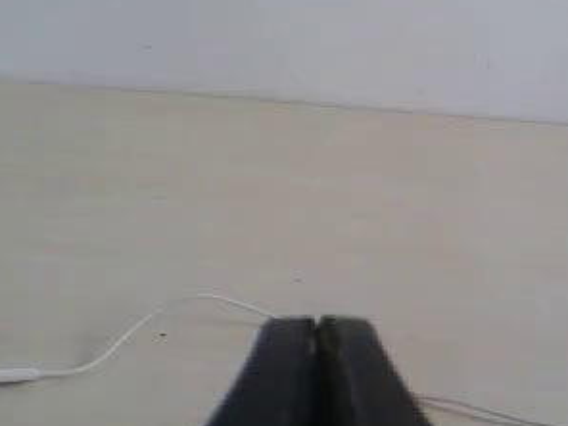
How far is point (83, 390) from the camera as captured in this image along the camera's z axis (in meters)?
0.429

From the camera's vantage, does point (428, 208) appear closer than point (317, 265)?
No

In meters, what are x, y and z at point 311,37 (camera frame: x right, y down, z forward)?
(0.021, -0.131, 0.696)

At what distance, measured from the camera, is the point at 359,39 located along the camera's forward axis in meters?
0.698

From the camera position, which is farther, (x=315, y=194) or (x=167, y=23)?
(x=167, y=23)

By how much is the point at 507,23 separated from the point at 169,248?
0.325 m

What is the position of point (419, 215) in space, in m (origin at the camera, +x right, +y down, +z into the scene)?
(0.085, 0.002, 0.591)

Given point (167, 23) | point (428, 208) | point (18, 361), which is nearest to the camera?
point (18, 361)

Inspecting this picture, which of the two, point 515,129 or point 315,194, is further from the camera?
point 515,129

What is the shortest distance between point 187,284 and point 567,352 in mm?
198

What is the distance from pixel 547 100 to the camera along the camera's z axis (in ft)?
2.395

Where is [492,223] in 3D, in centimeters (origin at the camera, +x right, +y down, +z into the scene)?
(13.1, 0.7, 59.0)

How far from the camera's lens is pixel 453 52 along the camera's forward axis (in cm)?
70.6

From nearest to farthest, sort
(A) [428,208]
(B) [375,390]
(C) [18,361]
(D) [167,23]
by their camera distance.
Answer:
(B) [375,390] < (C) [18,361] < (A) [428,208] < (D) [167,23]

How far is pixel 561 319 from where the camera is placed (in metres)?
0.506

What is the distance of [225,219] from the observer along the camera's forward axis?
0.565 metres

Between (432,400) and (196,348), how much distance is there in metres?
0.114

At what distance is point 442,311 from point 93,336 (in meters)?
0.180

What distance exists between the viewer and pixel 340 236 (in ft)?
1.835

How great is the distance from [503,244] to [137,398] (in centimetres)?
25.1

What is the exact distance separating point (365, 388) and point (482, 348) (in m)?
0.395

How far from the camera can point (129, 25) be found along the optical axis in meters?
0.688

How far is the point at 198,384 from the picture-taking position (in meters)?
0.437
